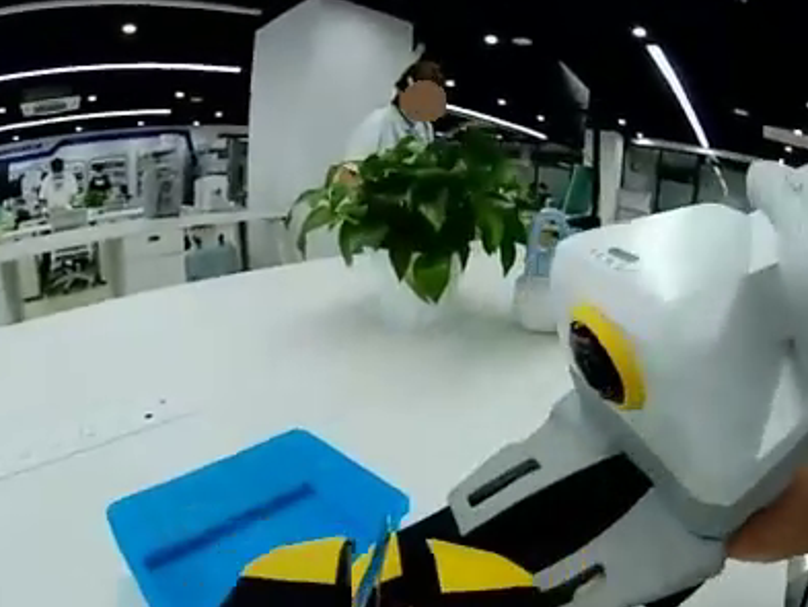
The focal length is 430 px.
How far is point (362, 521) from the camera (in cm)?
29.2
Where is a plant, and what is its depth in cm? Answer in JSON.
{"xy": [420, 202], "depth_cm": 57.2}
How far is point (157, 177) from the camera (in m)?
2.620
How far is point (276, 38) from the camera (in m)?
2.737
